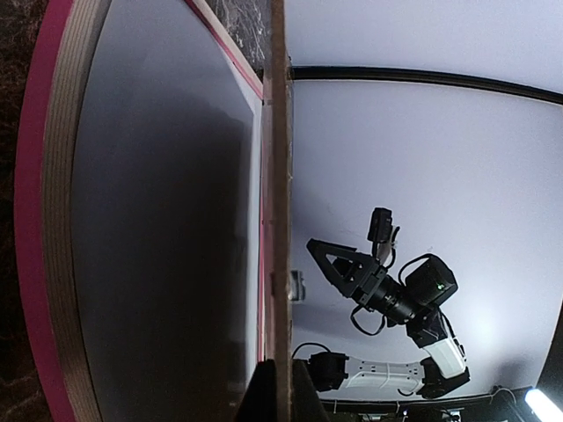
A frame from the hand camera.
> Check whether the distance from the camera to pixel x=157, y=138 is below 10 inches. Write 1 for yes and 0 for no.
1
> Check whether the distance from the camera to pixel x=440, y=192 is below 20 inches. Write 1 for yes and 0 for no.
0
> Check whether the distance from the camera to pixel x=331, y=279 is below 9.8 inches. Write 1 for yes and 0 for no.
0
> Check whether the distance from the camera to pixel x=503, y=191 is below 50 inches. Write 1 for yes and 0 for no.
1
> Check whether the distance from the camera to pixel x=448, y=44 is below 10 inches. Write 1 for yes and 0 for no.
0
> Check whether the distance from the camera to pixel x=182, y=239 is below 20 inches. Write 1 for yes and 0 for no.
1
